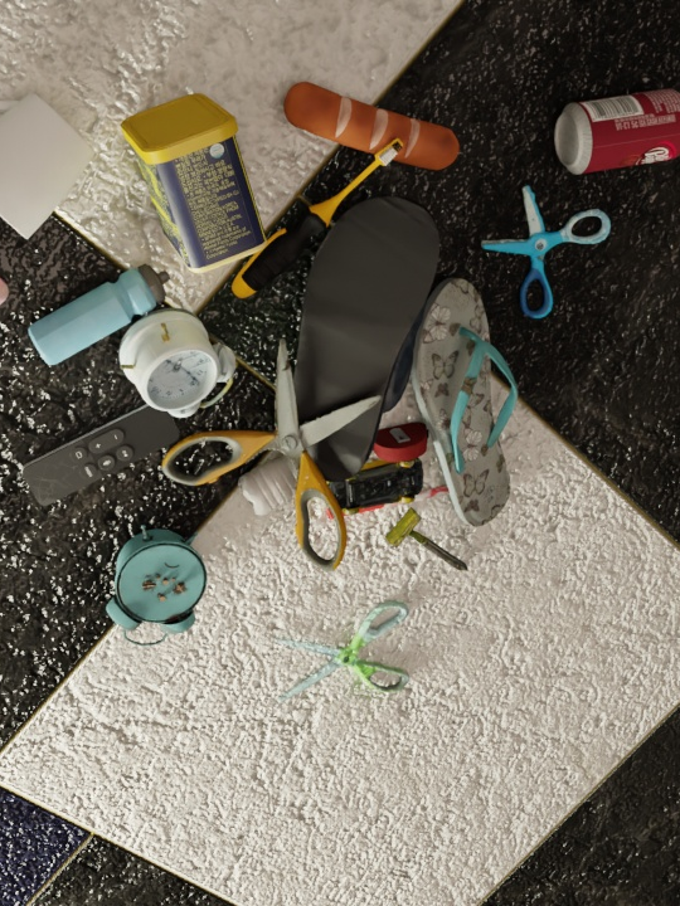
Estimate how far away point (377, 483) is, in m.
1.137
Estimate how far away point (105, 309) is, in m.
0.984
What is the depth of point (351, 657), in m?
1.230
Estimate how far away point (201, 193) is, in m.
0.897
